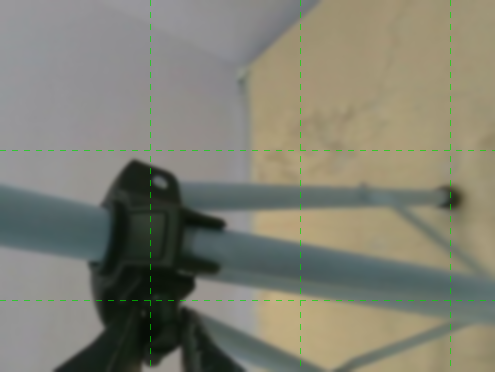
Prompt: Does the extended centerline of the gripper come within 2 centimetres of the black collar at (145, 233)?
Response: nope

